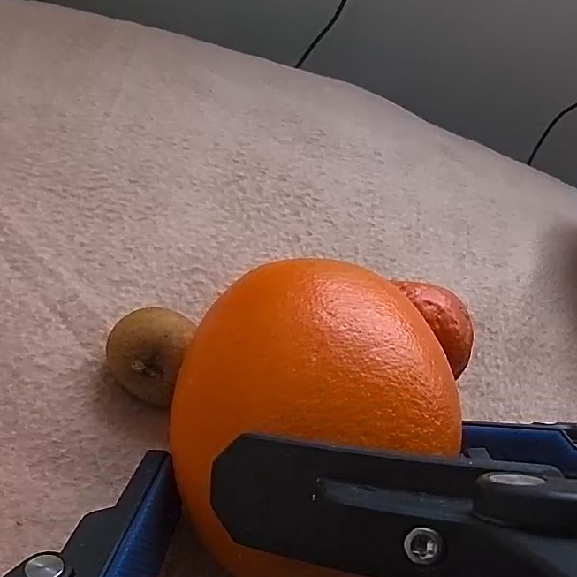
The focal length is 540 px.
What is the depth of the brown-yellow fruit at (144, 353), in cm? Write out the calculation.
Actual size ≈ 2.4 cm
Edge pixels: (130, 395), (160, 306)
Apparent size = sqrt((160 - 130)^2 + (395 - 306)^2) = 94 px
Depth = focal length * actual size / apparent size = 540 * 2.4 / 94 = 13.8 cm
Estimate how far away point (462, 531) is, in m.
0.057
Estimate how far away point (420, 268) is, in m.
0.218
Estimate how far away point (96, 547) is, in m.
0.077
